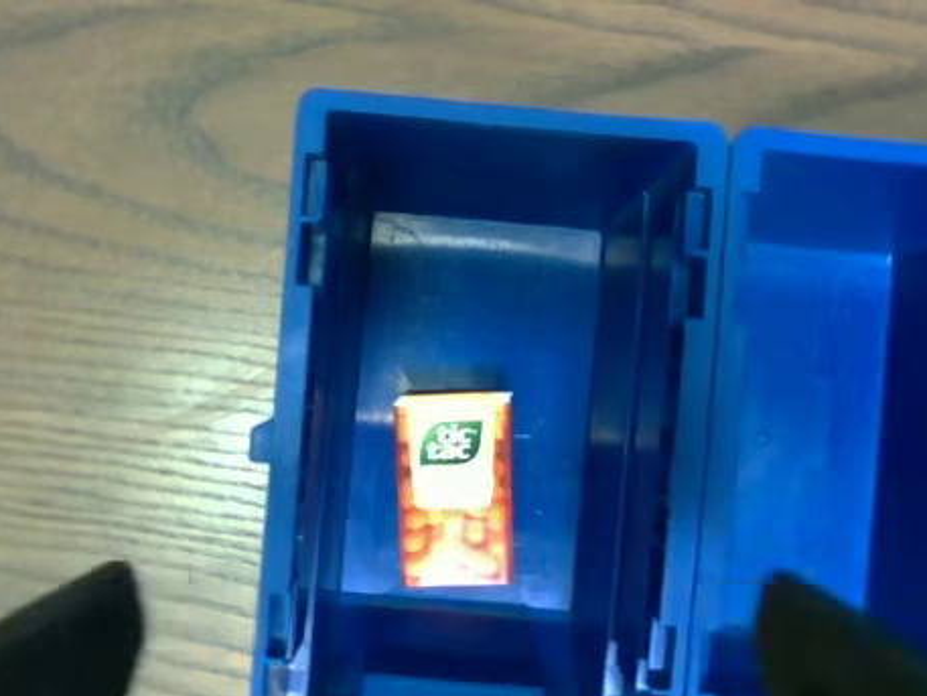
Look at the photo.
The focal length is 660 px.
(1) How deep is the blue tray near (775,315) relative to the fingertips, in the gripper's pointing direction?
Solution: around 14.9 centimeters
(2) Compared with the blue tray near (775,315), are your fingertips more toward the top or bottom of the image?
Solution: bottom
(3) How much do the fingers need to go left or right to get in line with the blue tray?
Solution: right 10.9 centimeters
